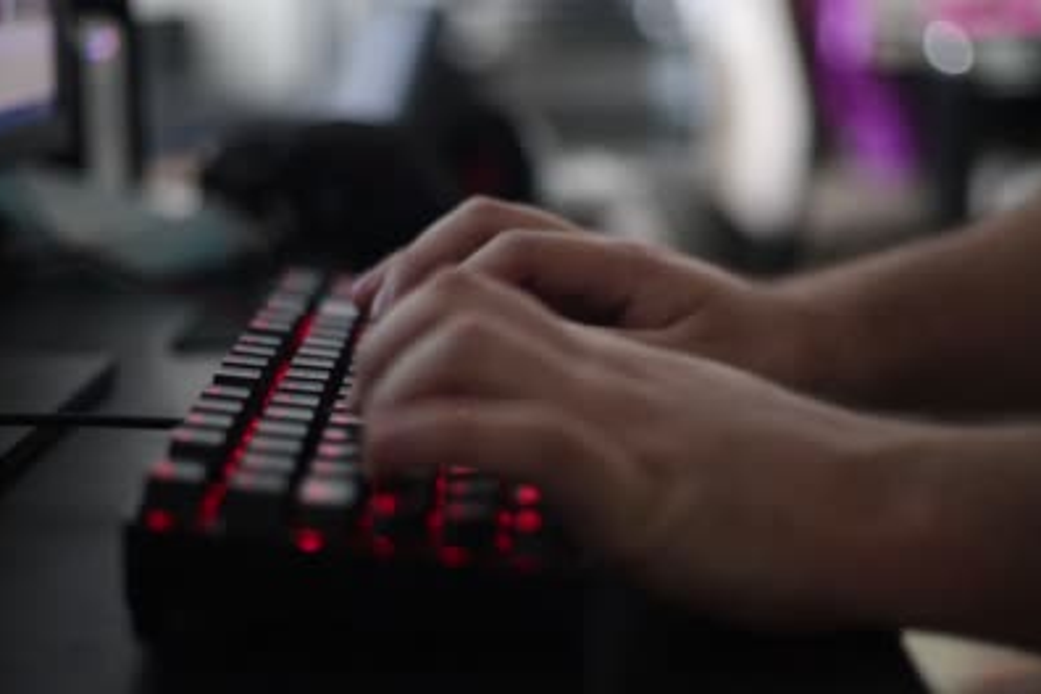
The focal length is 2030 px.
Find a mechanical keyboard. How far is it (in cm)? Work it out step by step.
Position in the image: (316, 513)
Edge pixels: (169, 445), (574, 619)
Size in pixels = √((574 − 169)² + (619 − 445)²) = 441 px
Actual size ≈ 12.0 cm
Distance from the camera = focal length × actual size / size in pixels = 2030 × 12.0 / 441 = 55.2 cm
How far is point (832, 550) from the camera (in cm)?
56.1
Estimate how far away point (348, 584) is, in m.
0.548
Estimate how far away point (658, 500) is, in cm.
56.1
